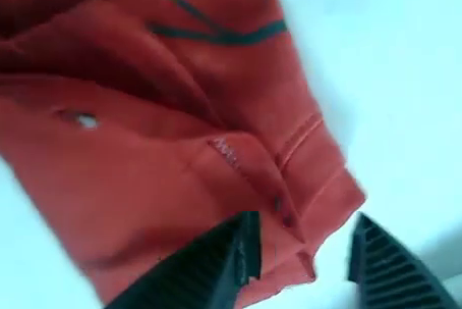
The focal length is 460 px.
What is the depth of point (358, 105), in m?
0.185
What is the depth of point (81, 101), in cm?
15.6
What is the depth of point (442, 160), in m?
0.197
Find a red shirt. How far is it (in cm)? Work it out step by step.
Location: (124, 62)
Endpoints: (3, 156), (286, 31)
Size in pixels = √((286 - 3)² + (156 - 31)²) = 309 px
Physical size ≈ 10.9 cm
Distance = focal length · physical size / size in pixels = 460 · 10.9 / 309 = 16.2 cm
